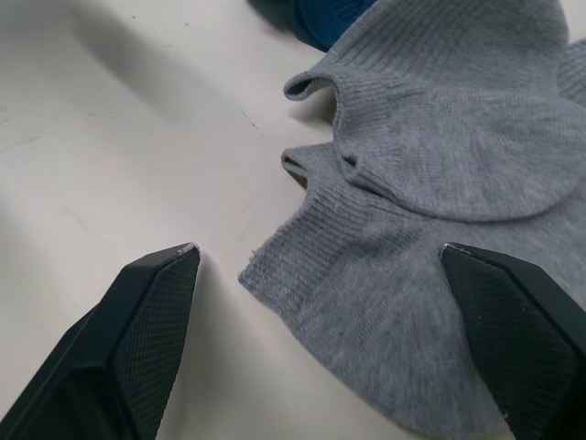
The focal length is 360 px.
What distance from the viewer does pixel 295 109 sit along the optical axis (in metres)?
0.14

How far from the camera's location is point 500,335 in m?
0.07

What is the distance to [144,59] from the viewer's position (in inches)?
5.82

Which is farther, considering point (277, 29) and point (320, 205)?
point (277, 29)

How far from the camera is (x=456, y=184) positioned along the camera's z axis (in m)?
0.11

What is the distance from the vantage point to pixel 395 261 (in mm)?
99

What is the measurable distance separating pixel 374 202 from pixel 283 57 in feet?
0.27

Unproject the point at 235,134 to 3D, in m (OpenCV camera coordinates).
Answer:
(-0.021, -0.030, 0.130)

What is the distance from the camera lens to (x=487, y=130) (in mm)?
119

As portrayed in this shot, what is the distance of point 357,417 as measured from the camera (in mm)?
91

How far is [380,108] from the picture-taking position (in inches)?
4.70

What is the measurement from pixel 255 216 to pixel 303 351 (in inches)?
1.71

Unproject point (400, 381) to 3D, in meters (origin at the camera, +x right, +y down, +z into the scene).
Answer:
(0.026, 0.039, 0.086)

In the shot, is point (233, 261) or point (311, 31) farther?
point (311, 31)

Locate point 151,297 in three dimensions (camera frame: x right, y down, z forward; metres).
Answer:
(-0.028, 0.016, 0.070)

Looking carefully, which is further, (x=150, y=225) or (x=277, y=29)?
(x=277, y=29)

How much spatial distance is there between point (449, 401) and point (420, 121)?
8.4cm

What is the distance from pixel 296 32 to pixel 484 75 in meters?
0.08

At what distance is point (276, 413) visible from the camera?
9.1 cm

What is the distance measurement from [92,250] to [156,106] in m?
0.06

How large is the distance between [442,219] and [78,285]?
0.355 ft
